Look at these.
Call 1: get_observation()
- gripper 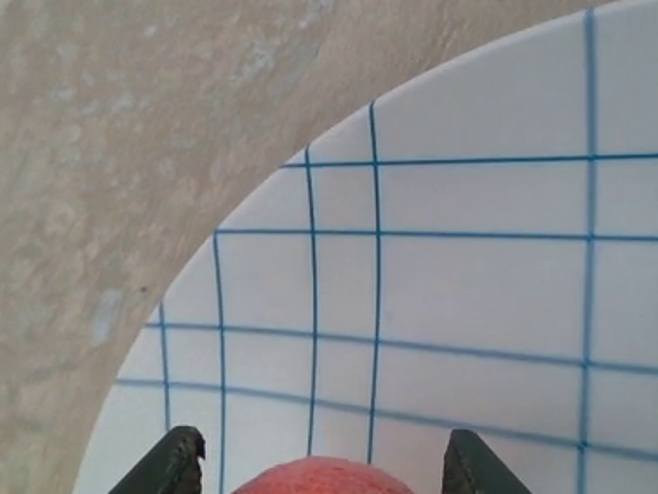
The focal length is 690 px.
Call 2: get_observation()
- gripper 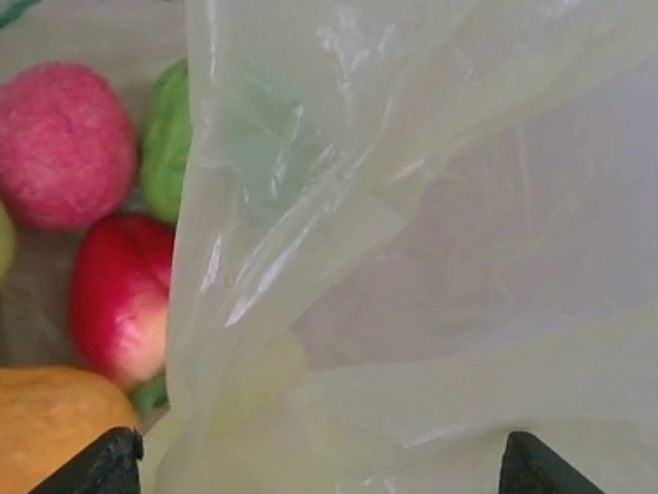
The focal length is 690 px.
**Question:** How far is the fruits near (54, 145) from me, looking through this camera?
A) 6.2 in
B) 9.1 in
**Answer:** B

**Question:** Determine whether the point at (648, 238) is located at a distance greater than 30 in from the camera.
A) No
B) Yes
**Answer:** A

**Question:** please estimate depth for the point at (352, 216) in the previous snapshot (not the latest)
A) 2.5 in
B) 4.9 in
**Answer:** B

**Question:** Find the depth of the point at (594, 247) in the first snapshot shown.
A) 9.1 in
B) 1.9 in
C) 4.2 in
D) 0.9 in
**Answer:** C

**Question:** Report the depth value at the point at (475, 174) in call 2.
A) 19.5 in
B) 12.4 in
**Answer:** B

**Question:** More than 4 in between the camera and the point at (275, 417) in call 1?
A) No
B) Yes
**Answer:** B

